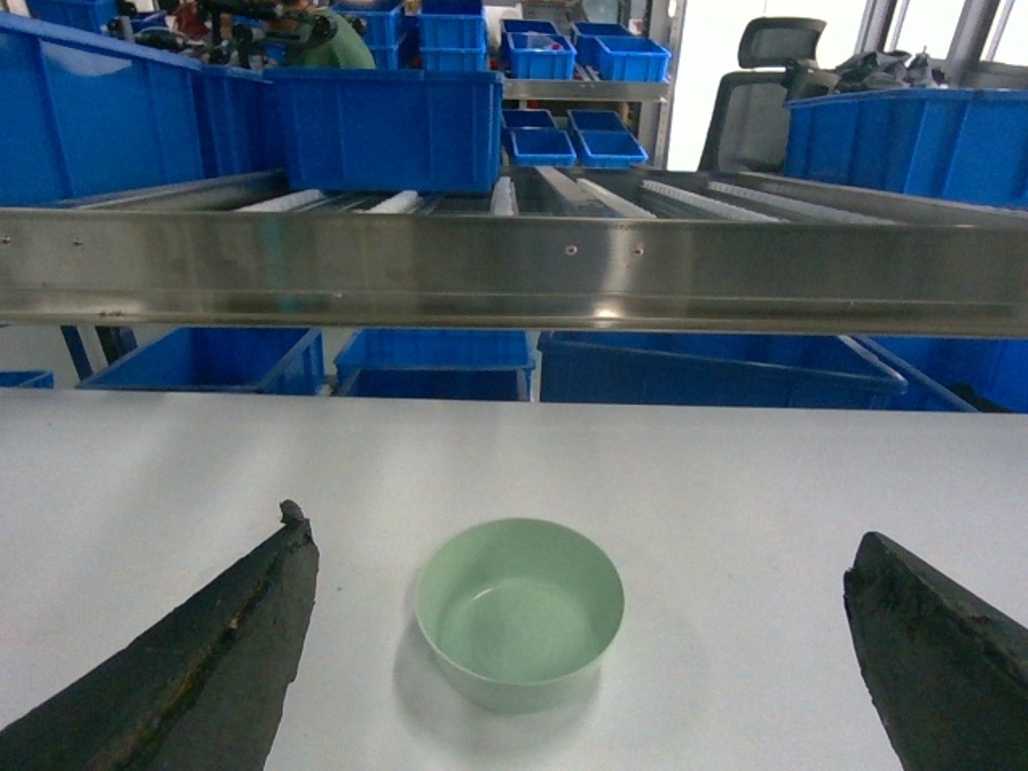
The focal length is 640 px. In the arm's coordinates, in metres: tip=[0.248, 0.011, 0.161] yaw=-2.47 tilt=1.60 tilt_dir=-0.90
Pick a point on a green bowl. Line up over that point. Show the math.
Green bowl: pixel (521, 607)
Spot straight below the gripper: below the image
Offset right in the image ≈ -0.014 m
Offset up in the image ≈ 0.217 m
Image right, in the arm's axes = (cos(yaw), sin(yaw)) = (cos(-2.47), sin(-2.47)) = (-0.783, -0.622)
Image up, in the arm's axes = (-sin(yaw), cos(yaw)) = (0.622, -0.783)
Move = offset right · image right + offset up · image up = -0.014 · (-0.783, -0.622) + 0.217 · (0.622, -0.783) = (0.146, -0.161) m
Goal = tip + move = (0.248, 0.011) + (0.146, -0.161) = (0.394, -0.150) m
Length of the move = √(0.146² + (-0.161)²) = 0.217 m
Lined up already (within 0.02 m)? 0.217 ≥ 0.02, so no
